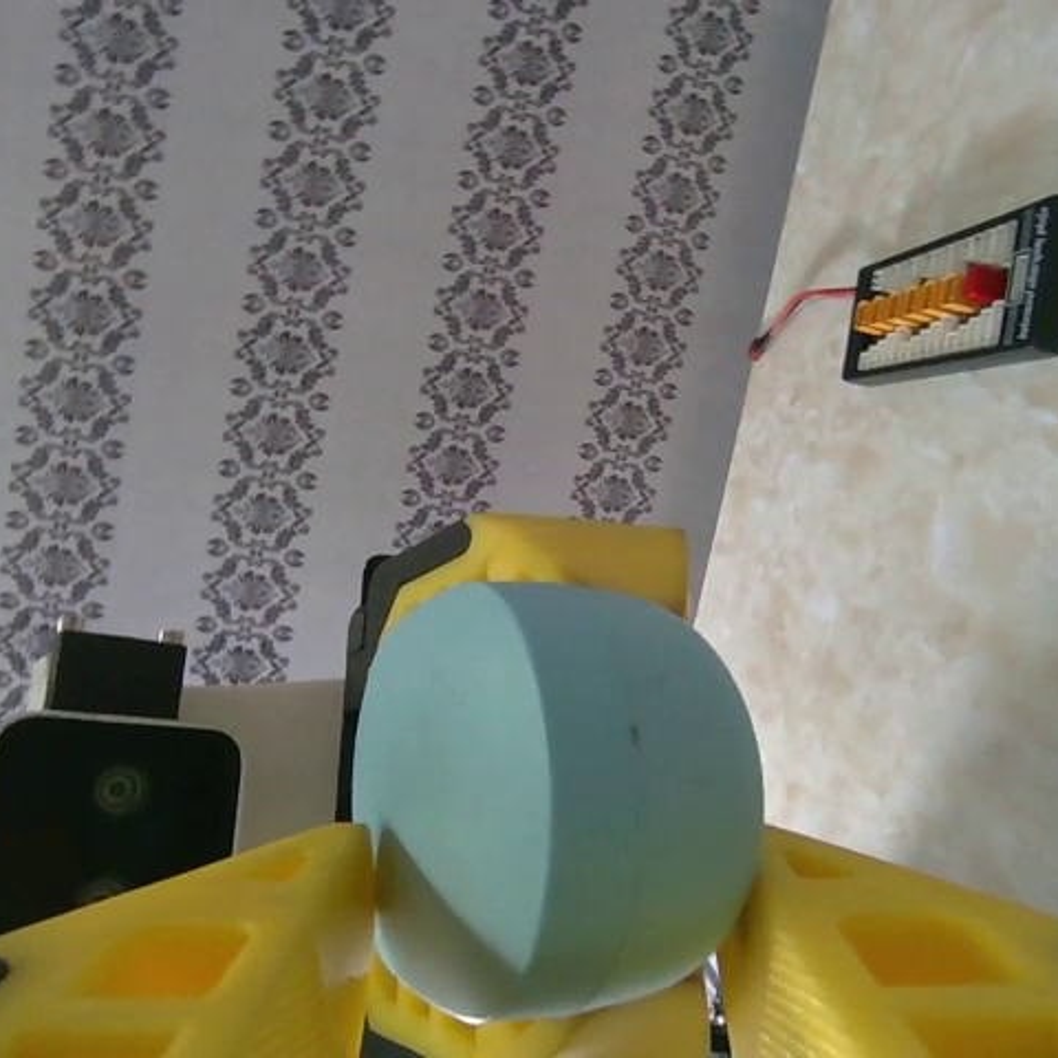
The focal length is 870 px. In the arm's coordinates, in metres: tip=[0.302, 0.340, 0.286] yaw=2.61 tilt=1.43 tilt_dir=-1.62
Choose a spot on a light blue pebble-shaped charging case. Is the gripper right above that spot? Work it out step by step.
Light blue pebble-shaped charging case: at (556, 761)
Spot straight below the gripper: (546, 865)
Offset right in the image ≈ 0.023 m
Offset up in the image ≈ 0.002 m
Image right, in the arm's axes = (cos(yaw), sin(yaw)) = (cos(2.61), sin(2.61)) = (-0.862, 0.507)
Image up, in the arm's axes = (-sin(yaw), cos(yaw)) = (-0.507, -0.862)
Move = offset right × image right + offset up × image up = 0.023 × (-0.862, 0.507) + 0.002 × (-0.507, -0.862) = (-0.021, 0.010) m
Target = tip + move = (0.302, 0.340) + (-0.021, 0.010) = (0.281, 0.350) m
Length of the move = √((-0.021)² + 0.010²) = 0.023 m
Lined up (within 0.02 m)? 0.023 ≥ 0.02, so no
